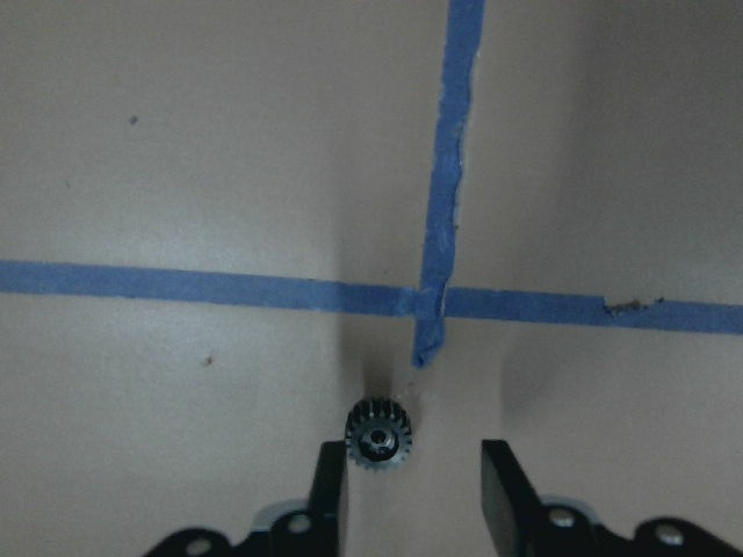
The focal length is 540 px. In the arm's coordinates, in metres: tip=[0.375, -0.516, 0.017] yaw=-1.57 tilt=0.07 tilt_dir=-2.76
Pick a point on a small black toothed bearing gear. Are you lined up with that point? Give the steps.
Small black toothed bearing gear: at (377, 424)
Going straight down, the gripper lands at: (410, 453)
Offset right in the image ≈ -0.010 m
Offset up in the image ≈ 0.011 m
Image right, in the arm's axes = (cos(yaw), sin(yaw)) = (cos(-1.57), sin(-1.57)) = (0.001, -1.000)
Image up, in the arm's axes = (-sin(yaw), cos(yaw)) = (1.000, 0.001)
Move = offset right × image right + offset up × image up = -0.010 × (0.001, -1.000) + 0.011 × (1.000, 0.001) = (0.011, 0.010) m
Target = tip + move = (0.375, -0.516) + (0.011, 0.010) = (0.386, -0.506) m
Length of the move = √(0.011² + 0.010²) = 0.015 m
Lined up (within 0.02 m)? 0.015 < 0.02, so yes
